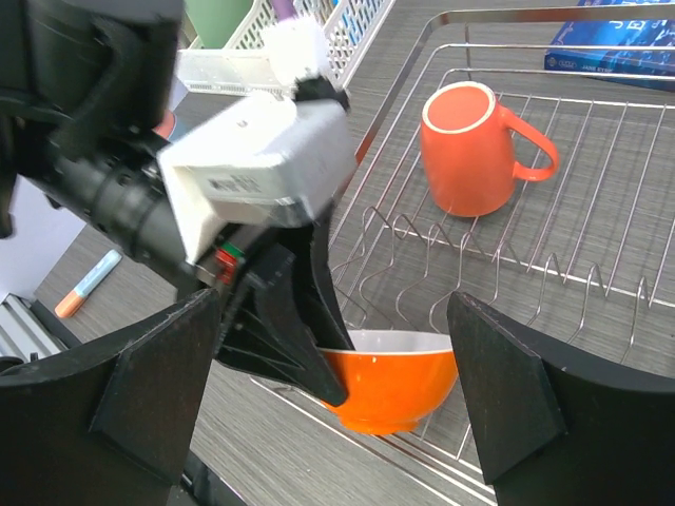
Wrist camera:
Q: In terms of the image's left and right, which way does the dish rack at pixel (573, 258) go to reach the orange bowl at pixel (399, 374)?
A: left
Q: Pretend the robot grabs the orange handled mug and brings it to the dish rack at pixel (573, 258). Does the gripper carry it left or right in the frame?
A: right
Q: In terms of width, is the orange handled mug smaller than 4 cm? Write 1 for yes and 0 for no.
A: 0
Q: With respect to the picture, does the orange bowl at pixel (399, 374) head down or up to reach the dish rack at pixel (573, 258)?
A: up
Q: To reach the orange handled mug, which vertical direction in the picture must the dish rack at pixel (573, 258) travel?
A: up
